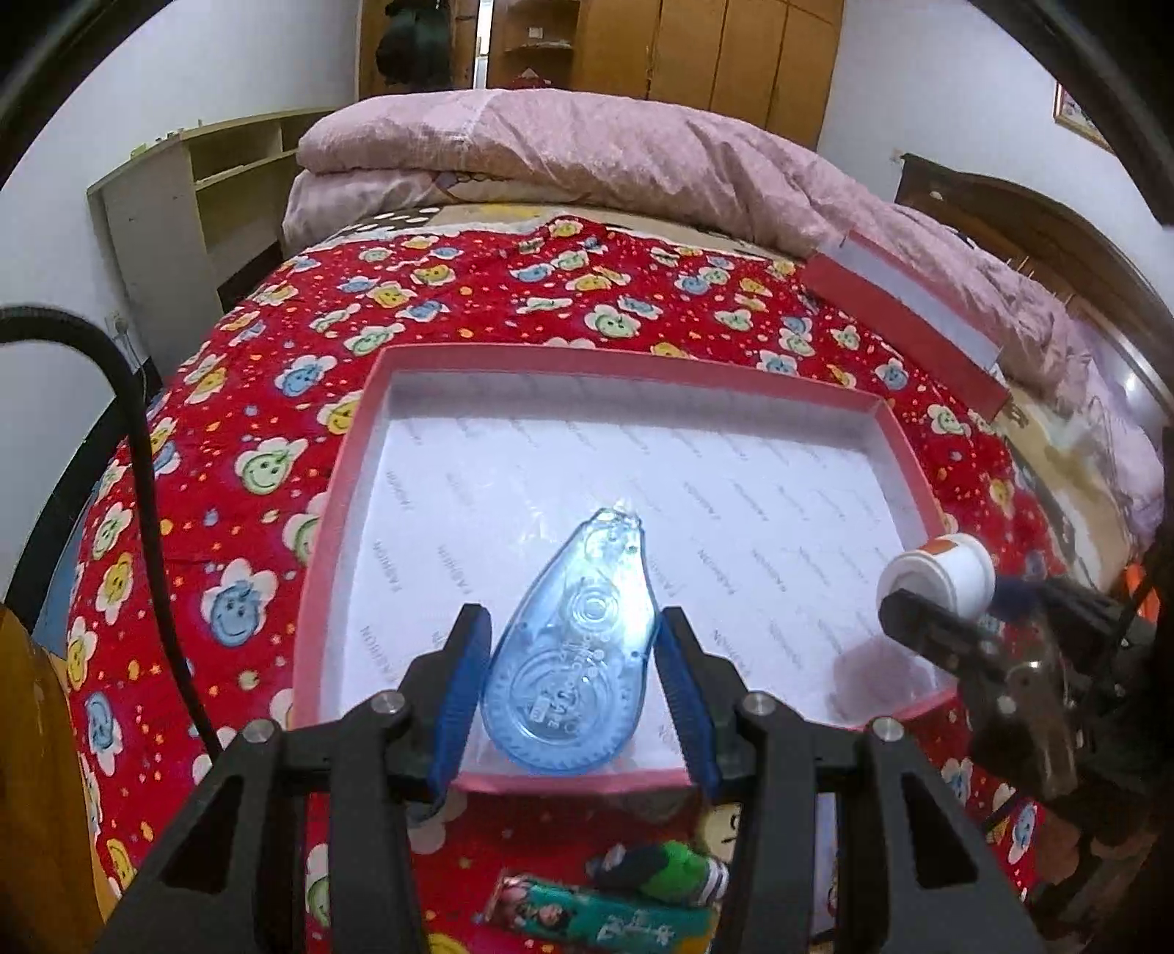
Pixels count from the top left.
Side to side, the width of the tape dispenser at [569, 652] is about 40mm.
The distance separating the pink quilt at [557, 139] and the bed at [513, 309] is roughly 489mm.
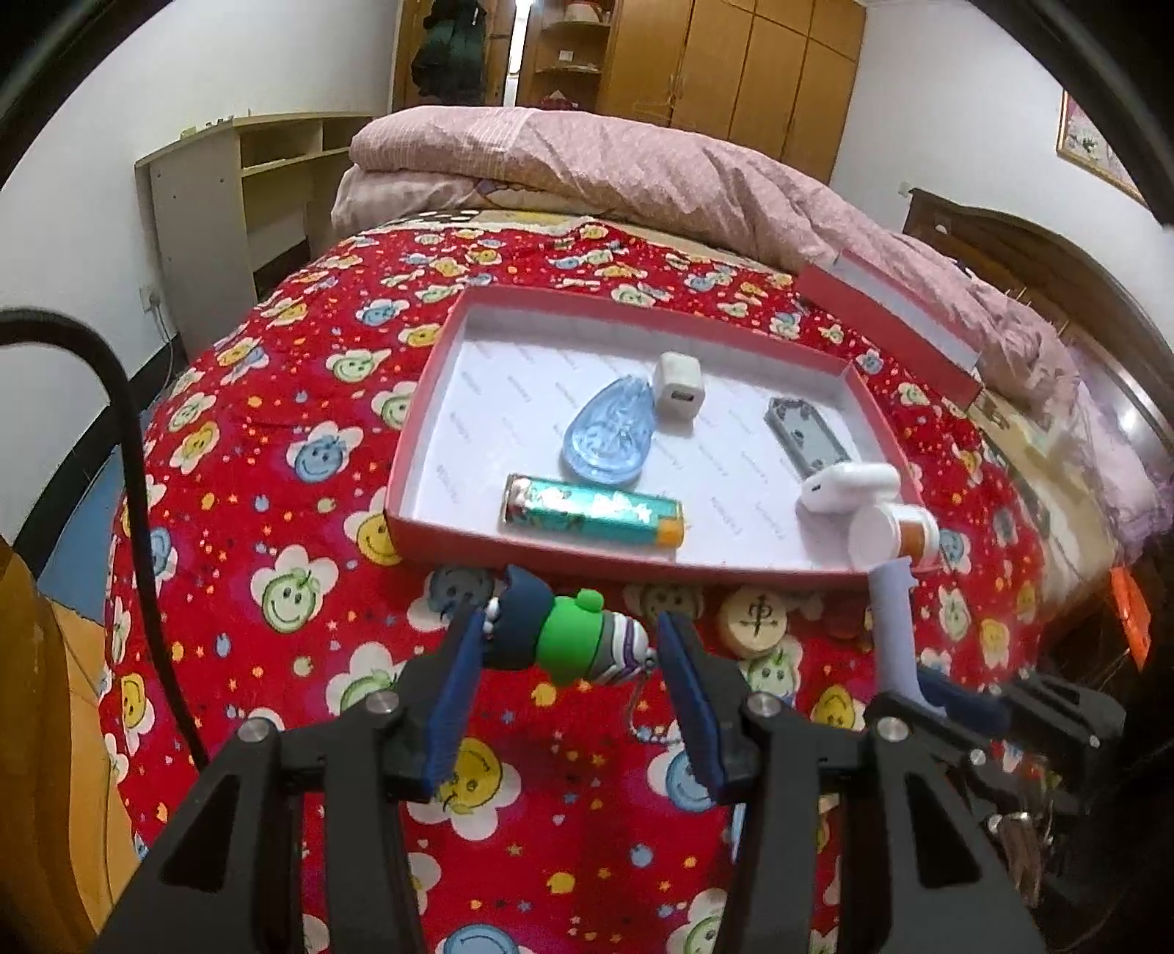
Side to side, the width of the teal lighter at [594, 512] is about 23mm.
The distance separating the white earbud case at [847, 489] and the grey plate at [807, 437] is roughly 72mm.
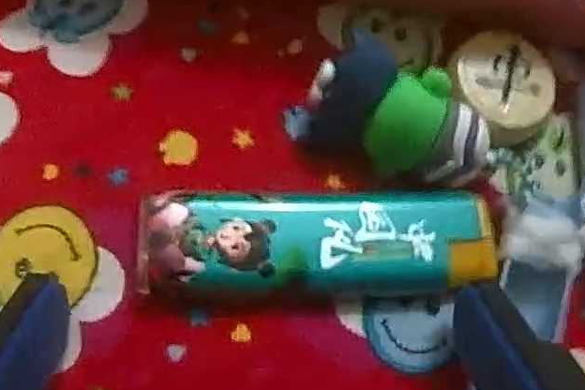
Side to side, the width of the teal cartoon lighter at [317, 244] is about 22mm.
The distance separating the teal cartoon lighter at [317, 244] and the wooden chess disc at [502, 77] is roughly 68mm.
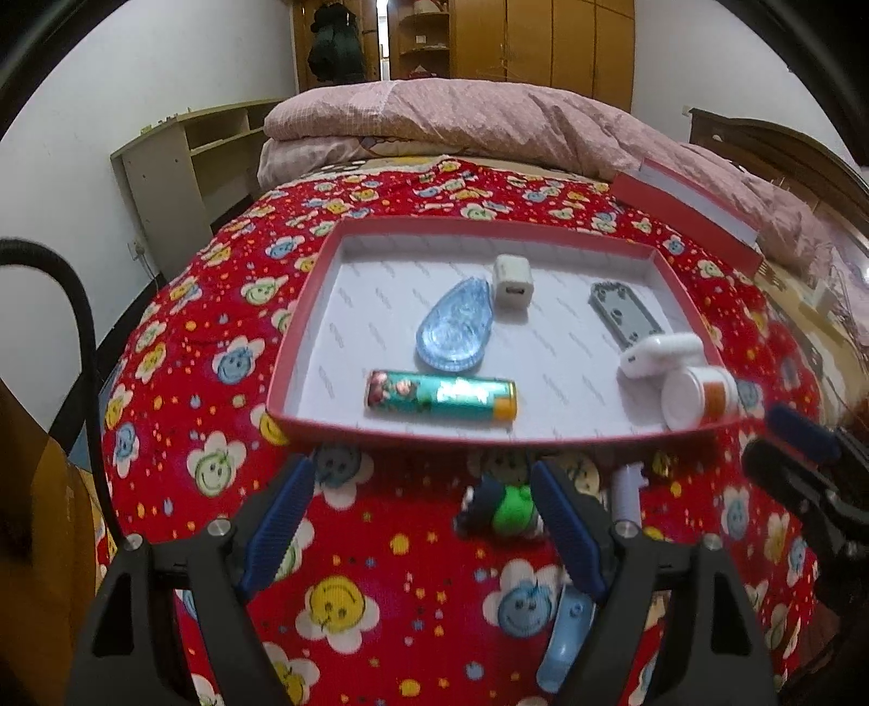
The distance separating the blue tape dispenser at [455, 331] and the white pill bottle at [696, 396] is roughly 151mm.
